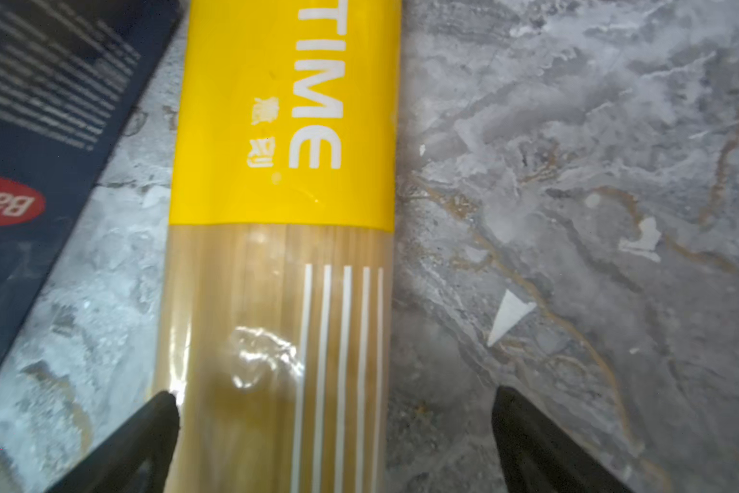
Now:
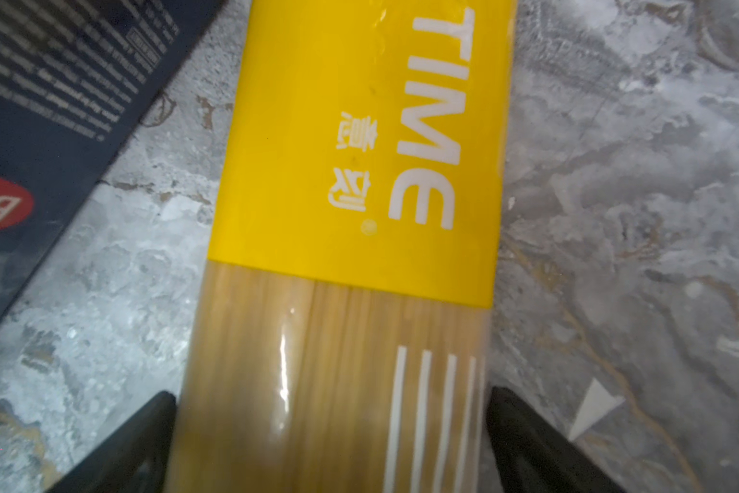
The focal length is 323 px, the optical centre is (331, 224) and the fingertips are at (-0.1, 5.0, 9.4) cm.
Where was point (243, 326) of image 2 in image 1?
[197, 269]
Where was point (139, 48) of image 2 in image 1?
[108, 74]
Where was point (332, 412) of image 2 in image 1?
[264, 323]
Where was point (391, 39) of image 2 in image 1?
[282, 31]
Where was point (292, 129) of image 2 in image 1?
[215, 114]
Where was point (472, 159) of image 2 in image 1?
[353, 111]
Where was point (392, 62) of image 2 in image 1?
[284, 48]
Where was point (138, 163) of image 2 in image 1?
[123, 166]
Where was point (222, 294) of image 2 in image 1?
[181, 249]
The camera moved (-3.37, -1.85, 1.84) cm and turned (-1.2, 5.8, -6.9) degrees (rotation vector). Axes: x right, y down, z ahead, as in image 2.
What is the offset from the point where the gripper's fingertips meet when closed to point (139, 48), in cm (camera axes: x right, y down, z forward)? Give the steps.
Same point in image 1: (108, 74)
Lens distortion: small
Corrected for the turn = (108, 74) rotated by (1.2, -5.8, 6.9) degrees = (76, 23)
Shift in x = 76 - 139 = -63 px
Pixels from centre = 76 - 331 = -255 px
Depth = (focal length * move right - pixels from centre * move ahead) / shift = (323 * (-3.37) - (-255) * 1.84) / (-63) = (-1088.51 - (-469.2)) / (-63) = -619.31 / (-63) = 9.8 cm
Right of the camera: about -5.8 cm
Down from the camera: about -5.0 cm
Offset = (right, down, depth) - fingertips = (-5.8, -5.0, 9.8) - (-0.1, 5.0, 9.4) = (-5.7, -10.0, 0.4) cm
Between the fingers? no
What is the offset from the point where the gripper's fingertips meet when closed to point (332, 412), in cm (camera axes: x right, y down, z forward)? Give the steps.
Same point in image 1: (264, 323)
Lens distortion: small
Corrected for the turn = (264, 323) rotated by (1.2, -5.8, 6.9) degrees = (218, 307)
Shift in x = 218 - 332 = -114 px
Pixels from centre = 218 - 331 = -113 px
Depth = (focal length * move right - pixels from centre * move ahead) / shift = (323 * (-3.37) - (-113) * 1.84) / (-114) = (-1088.51 - (-207.92)) / (-114) = -880.59 / (-114) = 7.7 cm
Right of the camera: about 0.0 cm
Down from the camera: about 4.2 cm
Offset = (right, down, depth) - fingertips = (0.0, 4.2, 7.7) - (-0.1, 5.0, 9.4) = (0.1, -0.8, -1.7) cm
Between the fingers? maybe
